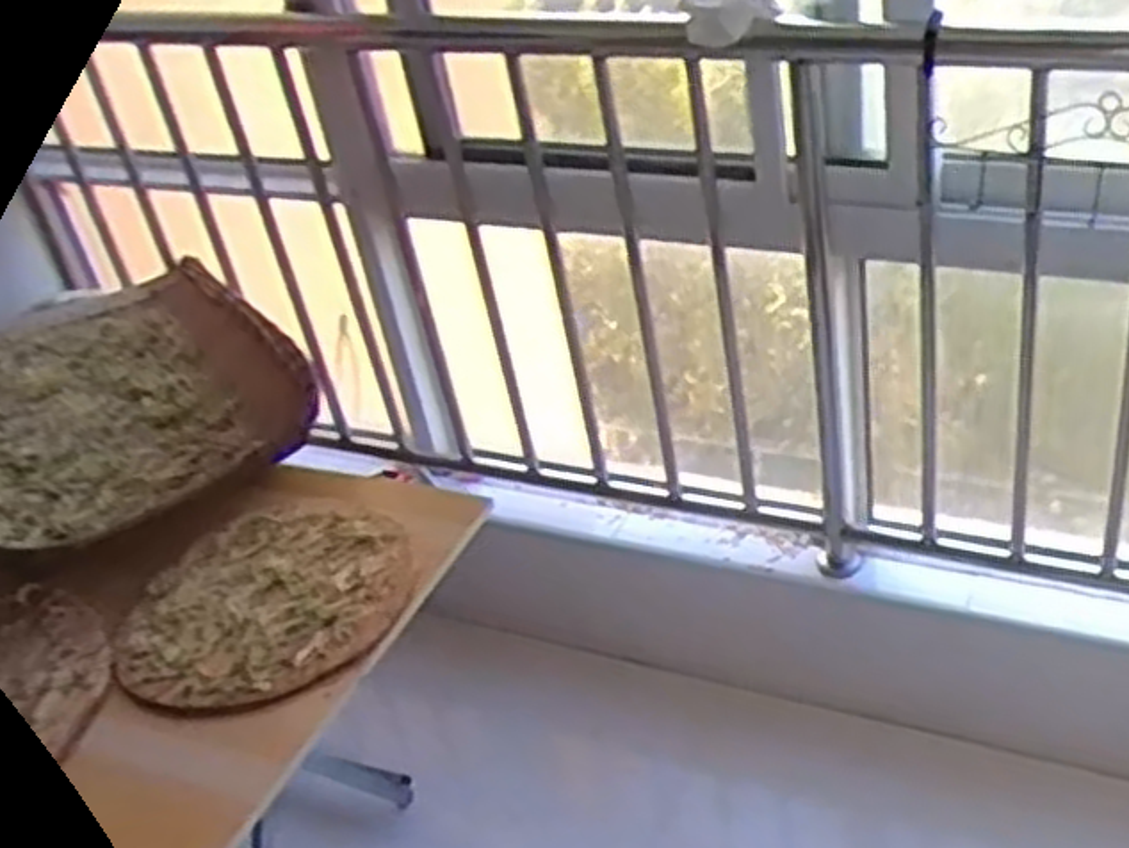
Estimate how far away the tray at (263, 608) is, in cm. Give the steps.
Opposite edges: (115, 680), (407, 534)
Actual size ~ 39.6 cm
Apparent size = sqrt((407 - 115)**2 + (680 - 534)**2) = 326 px
Focal length ~ 1220 px
Distance from the camera = focal length * actual size / apparent size = 1220 * 39.6 / 326 = 148.2 cm
